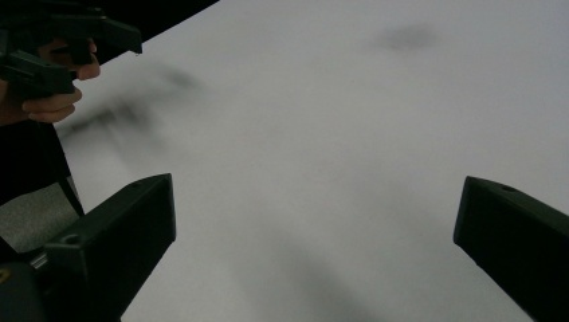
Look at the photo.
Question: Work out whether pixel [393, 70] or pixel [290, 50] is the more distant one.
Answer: Pixel [290, 50]

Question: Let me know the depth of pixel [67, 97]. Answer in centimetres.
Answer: 31.2 cm

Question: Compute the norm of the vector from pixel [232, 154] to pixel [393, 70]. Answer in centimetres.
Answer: 16.6 cm

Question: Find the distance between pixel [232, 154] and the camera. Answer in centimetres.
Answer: 25.4 cm

